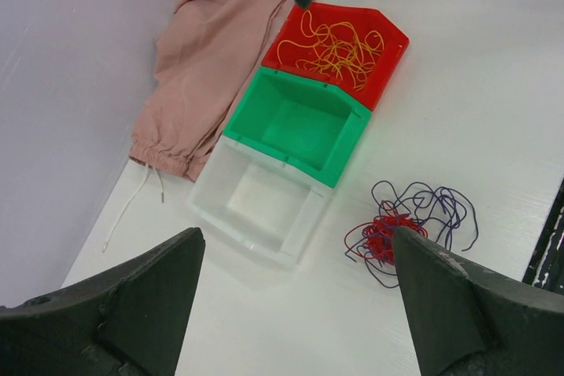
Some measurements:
the red plastic bin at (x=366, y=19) from gripper fingertips (inches) = 16.7
